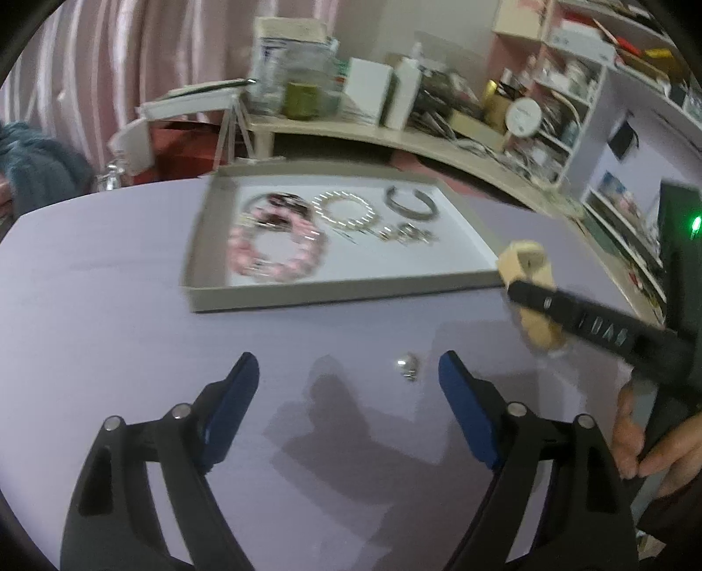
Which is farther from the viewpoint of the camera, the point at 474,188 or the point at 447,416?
the point at 474,188

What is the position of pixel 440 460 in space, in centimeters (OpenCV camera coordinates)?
(5.4, 10.4, 13.1)

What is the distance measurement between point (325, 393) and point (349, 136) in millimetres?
594

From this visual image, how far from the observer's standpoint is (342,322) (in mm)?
188

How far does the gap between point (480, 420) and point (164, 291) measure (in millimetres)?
213

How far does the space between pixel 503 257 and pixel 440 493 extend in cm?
16.7

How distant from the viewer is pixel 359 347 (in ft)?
0.580

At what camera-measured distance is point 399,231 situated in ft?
0.903

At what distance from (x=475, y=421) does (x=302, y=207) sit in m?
0.252

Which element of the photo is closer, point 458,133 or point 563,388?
point 563,388

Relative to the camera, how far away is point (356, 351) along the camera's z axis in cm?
17.4

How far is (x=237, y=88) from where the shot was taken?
411 millimetres

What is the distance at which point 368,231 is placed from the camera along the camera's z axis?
0.267 metres

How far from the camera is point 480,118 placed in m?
0.862

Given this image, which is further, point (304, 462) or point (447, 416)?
point (447, 416)

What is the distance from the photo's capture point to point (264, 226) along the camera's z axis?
9.35 inches

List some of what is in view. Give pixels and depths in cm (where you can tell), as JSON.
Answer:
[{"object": "pink bead bracelet", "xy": [276, 254]}, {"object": "dark bracelet", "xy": [278, 219]}, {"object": "pearl bracelet", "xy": [344, 211]}, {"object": "small pearl earring", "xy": [408, 366], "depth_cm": 16.8}, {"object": "silver cuff", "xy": [410, 201], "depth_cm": 33.0}]

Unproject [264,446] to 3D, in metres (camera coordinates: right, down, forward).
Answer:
(-0.046, 0.086, 0.122)
